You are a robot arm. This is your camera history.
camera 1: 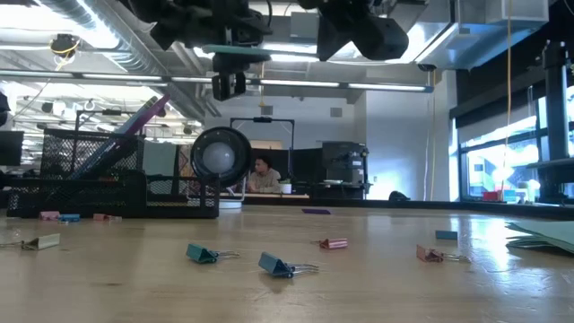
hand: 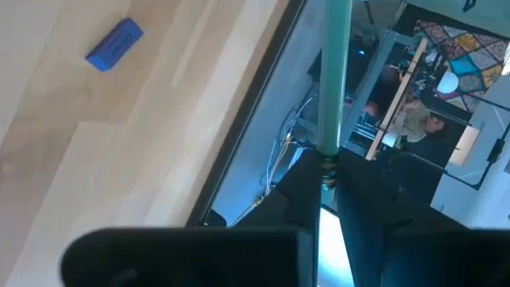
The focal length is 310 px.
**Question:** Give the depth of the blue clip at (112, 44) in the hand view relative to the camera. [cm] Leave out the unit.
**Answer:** 25.6

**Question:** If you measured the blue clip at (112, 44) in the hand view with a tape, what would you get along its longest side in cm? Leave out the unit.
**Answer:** 5.1

